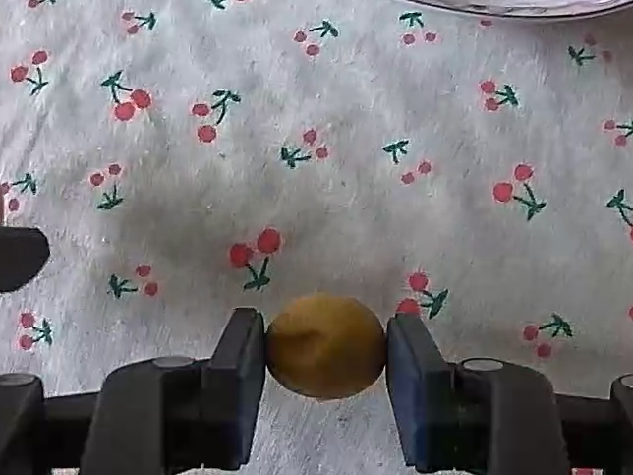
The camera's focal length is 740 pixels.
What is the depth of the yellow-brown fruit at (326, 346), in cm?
14.7
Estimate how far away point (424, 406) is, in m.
0.101
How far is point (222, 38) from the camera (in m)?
0.232
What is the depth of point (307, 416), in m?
0.183
